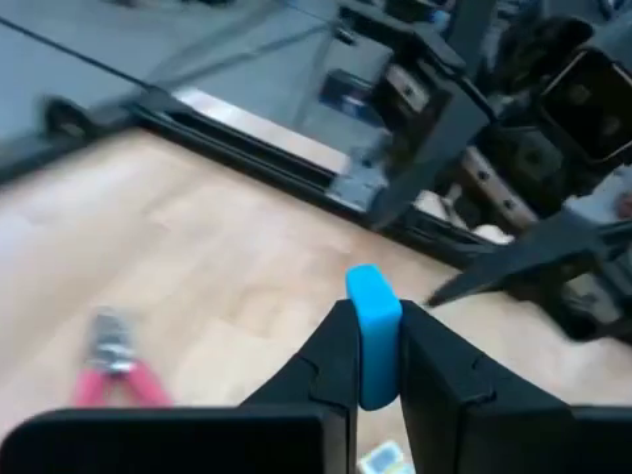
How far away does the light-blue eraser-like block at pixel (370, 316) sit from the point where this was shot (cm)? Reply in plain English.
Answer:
The camera is separated from the light-blue eraser-like block at pixel (370, 316) by 9.4 centimeters.
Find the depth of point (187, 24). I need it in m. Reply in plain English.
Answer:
Along the camera's viewing axis, point (187, 24) is 3.776 meters out.
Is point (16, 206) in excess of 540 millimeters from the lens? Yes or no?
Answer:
No.
